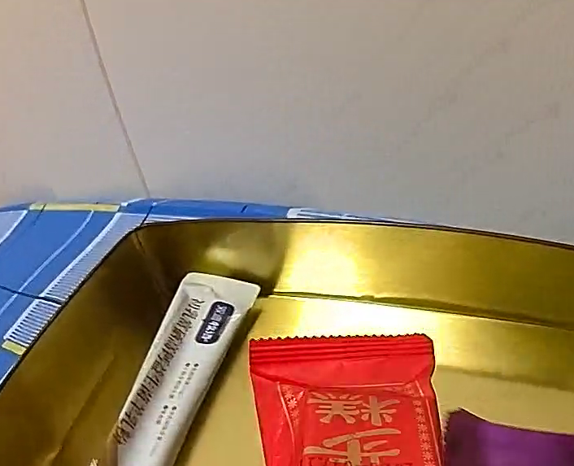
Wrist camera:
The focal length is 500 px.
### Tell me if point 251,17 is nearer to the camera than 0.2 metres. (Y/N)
N

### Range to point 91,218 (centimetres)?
Approximately 45.0 centimetres

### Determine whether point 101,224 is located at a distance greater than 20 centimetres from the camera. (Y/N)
Y

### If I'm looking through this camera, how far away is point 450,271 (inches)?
Approximately 9.1 inches

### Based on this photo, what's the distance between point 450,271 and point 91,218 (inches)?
Approximately 13.5 inches

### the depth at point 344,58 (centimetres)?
Approximately 31.1 centimetres

